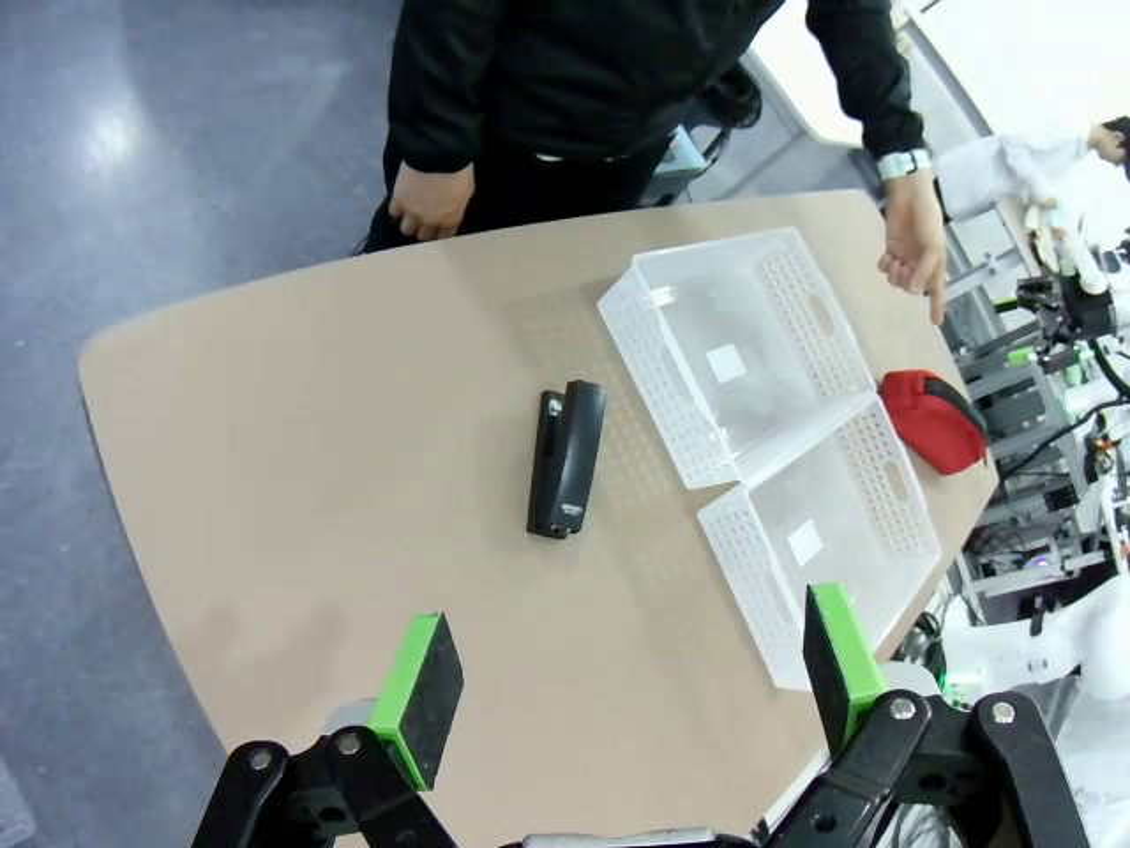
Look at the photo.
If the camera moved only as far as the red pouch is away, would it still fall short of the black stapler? no
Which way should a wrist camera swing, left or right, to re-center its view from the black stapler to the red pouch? right
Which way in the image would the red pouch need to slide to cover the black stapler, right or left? left
